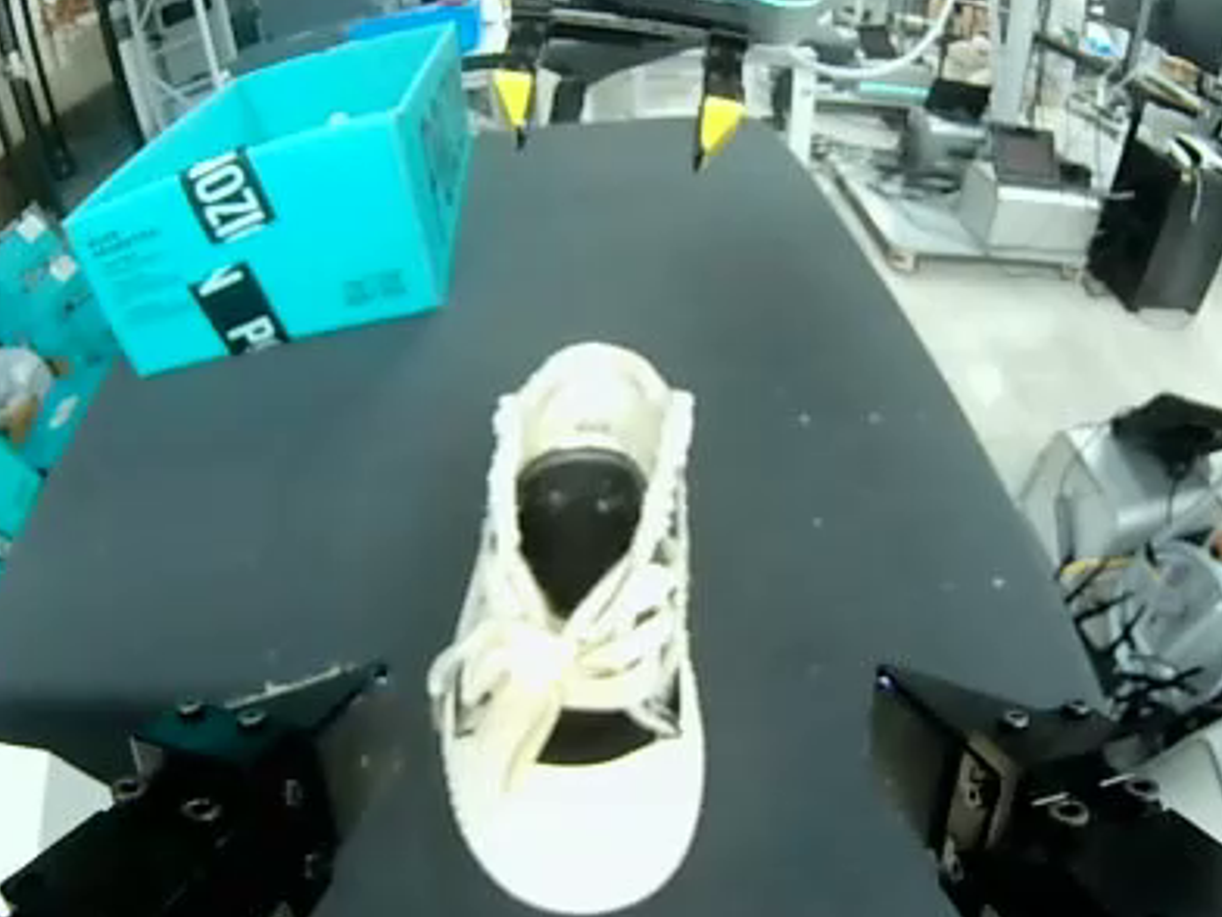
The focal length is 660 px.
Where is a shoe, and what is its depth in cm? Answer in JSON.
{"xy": [565, 709], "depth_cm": 19.6}
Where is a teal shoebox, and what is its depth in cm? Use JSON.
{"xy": [288, 213], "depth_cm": 38.6}
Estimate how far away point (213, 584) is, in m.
0.310
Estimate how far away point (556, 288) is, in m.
0.481
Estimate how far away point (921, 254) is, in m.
1.761
